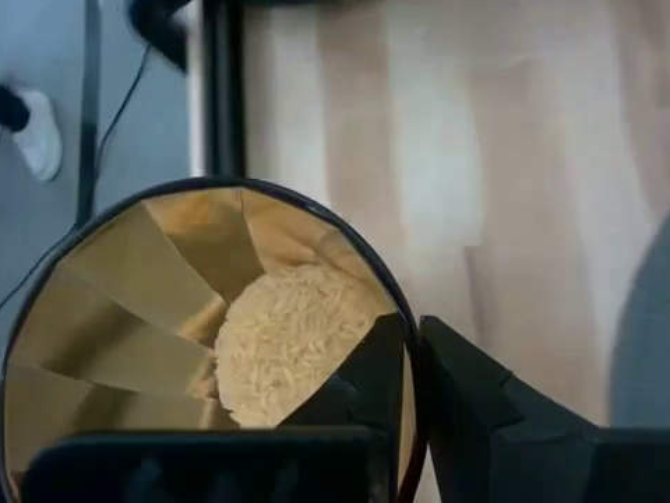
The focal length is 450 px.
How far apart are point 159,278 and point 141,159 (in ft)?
5.281

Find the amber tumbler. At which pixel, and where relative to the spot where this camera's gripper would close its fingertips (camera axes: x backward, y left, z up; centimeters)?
(170, 336), offset (-1.8, 6.3, -0.3)

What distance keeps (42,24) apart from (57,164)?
0.628 metres

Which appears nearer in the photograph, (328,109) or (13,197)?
(328,109)

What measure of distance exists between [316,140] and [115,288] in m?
0.186

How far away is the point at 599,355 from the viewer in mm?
208

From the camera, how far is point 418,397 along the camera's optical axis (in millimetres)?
94

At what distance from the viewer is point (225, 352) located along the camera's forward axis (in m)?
0.125

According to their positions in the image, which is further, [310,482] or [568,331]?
[568,331]

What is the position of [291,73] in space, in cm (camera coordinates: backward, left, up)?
(-29.4, 2.8, 11.4)

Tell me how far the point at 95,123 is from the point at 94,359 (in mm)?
1827

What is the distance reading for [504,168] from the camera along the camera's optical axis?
0.776ft

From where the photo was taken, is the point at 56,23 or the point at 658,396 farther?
the point at 56,23

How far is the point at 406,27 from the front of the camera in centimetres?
26.8

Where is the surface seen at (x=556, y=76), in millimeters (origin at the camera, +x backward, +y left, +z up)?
(-233, -118, 94)

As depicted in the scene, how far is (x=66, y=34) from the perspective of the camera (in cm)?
181.7

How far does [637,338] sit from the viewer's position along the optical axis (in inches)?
7.97

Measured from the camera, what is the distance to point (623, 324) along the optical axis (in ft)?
0.674
